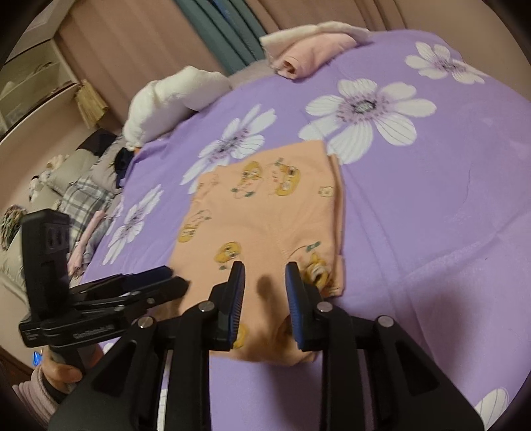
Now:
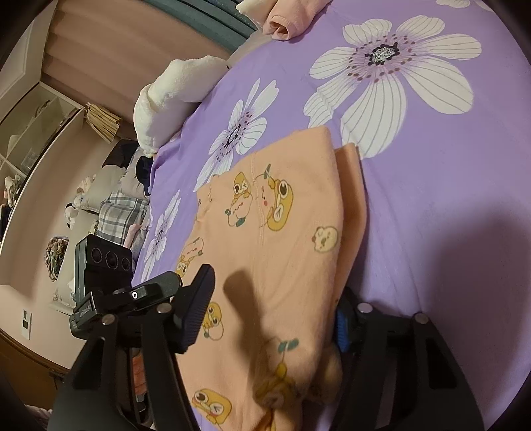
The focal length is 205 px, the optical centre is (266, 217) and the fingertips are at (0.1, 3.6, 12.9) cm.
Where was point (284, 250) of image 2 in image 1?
[296, 204]
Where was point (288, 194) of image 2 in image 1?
[296, 174]
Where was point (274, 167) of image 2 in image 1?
[286, 159]
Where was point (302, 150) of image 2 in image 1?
[308, 151]
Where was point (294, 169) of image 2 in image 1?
[301, 161]
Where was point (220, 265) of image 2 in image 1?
[233, 222]
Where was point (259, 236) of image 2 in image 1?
[269, 200]
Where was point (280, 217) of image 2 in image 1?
[288, 187]
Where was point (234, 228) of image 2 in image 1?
[242, 199]
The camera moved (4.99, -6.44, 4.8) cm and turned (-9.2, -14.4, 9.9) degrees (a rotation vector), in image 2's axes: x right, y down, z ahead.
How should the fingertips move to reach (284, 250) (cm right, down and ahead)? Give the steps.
Match in image 1: (296, 204)
Lens distortion: small
Corrected for the turn = (296, 204) rotated by (9.2, 14.4, -9.9) degrees = (347, 158)
Parallax in y = 158 - 250 = -92 px
Pixels from centre = 158 - 217 = -59 px
Depth = (focal length * move down - pixels from centre * move ahead) / parallax = (205 * (-6.44) - (-59) * 4.8) / (-92) = (-1320.2 - (-283.2)) / (-92) = -1037 / (-92) = 11.3 cm
Right of the camera = (x - centre x) * depth / focal length = (284 - 266) * 11.3 / 205 = 1.0 cm
Down from the camera = (y - centre y) * depth / focal length = (250 - 217) * 11.3 / 205 = 1.8 cm
From the fingertips = (right, down, depth) - fingertips = (1.0, 1.8, 11.3) - (0.1, 3.6, 12.9) = (0.9, -1.8, -1.6) cm
Would the fingertips close on that exact spot? no
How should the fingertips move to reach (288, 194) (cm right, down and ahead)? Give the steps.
Match in image 1: (296, 174)
Lens distortion: small
Corrected for the turn = (296, 174) rotated by (9.2, 14.4, -9.9) degrees = (343, 124)
Parallax in y = 124 - 194 = -70 px
Pixels from centre = 124 - 217 = -93 px
Depth = (focal length * move down - pixels from centre * move ahead) / parallax = (205 * (-6.44) - (-93) * 4.8) / (-70) = (-1320.2 - (-446.4)) / (-70) = -873.8 / (-70) = 12.5 cm
Right of the camera = (x - centre x) * depth / focal length = (288 - 266) * 12.5 / 205 = 1.3 cm
Down from the camera = (y - centre y) * depth / focal length = (194 - 217) * 12.5 / 205 = -1.4 cm
From the fingertips = (right, down, depth) - fingertips = (1.3, -1.4, 12.5) - (0.1, 3.6, 12.9) = (1.2, -5.0, -0.4) cm
Would the fingertips close on that exact spot? no
